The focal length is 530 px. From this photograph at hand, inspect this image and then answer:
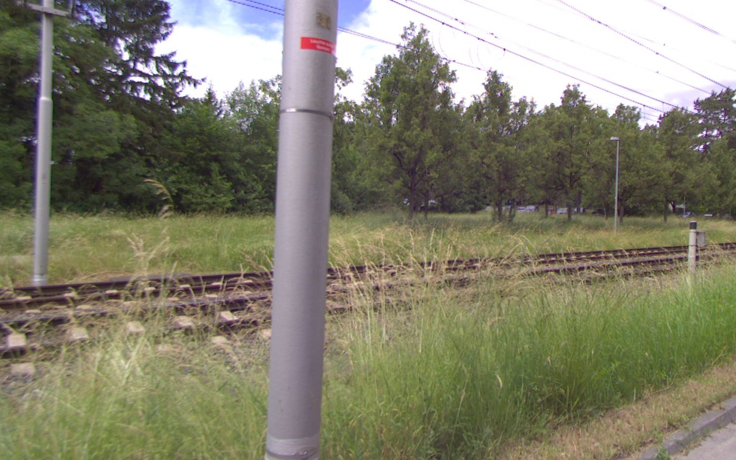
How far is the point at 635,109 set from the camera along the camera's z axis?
39060mm

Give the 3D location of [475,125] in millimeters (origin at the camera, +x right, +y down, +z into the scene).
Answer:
(6578, -6109, 31523)

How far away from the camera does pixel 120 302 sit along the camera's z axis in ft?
29.0

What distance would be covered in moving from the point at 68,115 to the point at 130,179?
4.44 m

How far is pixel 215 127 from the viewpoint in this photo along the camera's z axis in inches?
1180

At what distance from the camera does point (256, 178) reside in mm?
32979

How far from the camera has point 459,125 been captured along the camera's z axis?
26.3m

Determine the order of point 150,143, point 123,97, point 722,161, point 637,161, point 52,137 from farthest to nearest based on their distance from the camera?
point 722,161, point 637,161, point 150,143, point 123,97, point 52,137

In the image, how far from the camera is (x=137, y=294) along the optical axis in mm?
9269

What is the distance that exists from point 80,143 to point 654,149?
36645mm

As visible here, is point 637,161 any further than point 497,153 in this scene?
Yes

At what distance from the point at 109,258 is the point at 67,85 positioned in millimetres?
20659

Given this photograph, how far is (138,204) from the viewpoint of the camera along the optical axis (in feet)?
91.4

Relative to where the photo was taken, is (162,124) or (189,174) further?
(162,124)

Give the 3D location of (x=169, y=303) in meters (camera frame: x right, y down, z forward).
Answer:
(-2.81, 1.00, 7.84)

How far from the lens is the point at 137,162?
28956 millimetres

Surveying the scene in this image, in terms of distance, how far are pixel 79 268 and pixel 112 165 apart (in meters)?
16.9

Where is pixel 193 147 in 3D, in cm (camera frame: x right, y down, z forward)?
(-942, -433, 2953)

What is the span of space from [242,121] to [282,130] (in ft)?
16.2

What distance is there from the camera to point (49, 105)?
92.9 feet

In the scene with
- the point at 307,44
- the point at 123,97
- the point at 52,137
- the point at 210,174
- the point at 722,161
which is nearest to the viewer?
the point at 307,44

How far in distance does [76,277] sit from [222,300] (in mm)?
6824

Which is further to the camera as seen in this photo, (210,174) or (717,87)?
(717,87)
